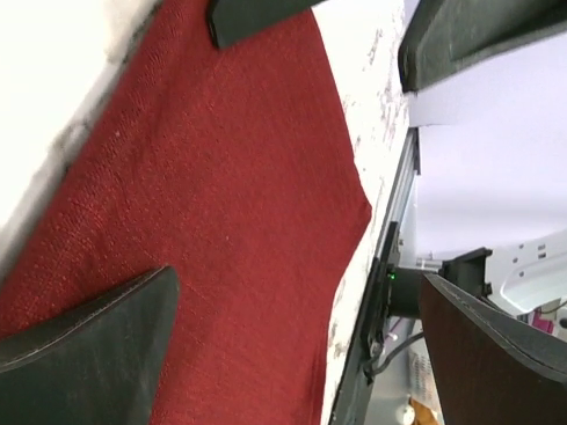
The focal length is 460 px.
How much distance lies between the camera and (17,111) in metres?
0.11

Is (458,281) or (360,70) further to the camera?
(458,281)

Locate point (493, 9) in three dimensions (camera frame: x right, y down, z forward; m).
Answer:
(0.057, -0.055, 0.120)

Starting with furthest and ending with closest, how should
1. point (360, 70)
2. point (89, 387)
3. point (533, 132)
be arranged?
1. point (533, 132)
2. point (360, 70)
3. point (89, 387)

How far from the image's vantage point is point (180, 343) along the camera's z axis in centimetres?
16.4

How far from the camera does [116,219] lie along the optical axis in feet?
0.43

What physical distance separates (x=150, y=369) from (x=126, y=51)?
0.313ft

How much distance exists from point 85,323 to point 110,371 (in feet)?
0.06

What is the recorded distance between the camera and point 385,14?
0.48 metres

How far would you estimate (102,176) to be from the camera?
12.7 cm

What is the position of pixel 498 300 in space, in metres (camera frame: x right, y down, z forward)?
(0.226, 0.093, 0.461)

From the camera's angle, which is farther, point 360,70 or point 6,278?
point 360,70

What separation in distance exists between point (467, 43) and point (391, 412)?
2.403 feet

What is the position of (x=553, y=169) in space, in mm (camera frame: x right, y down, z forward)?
(434, -69, 703)

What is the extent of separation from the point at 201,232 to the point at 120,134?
0.05 metres

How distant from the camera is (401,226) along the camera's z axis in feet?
2.24

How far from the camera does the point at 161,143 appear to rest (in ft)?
0.49

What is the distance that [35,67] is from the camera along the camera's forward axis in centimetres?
11.2

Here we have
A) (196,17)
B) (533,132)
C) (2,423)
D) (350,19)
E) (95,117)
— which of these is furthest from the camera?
(533,132)

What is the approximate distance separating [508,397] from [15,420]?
0.285 feet

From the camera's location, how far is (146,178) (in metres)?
0.14

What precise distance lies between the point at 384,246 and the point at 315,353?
0.28 m

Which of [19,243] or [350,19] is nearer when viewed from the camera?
[19,243]
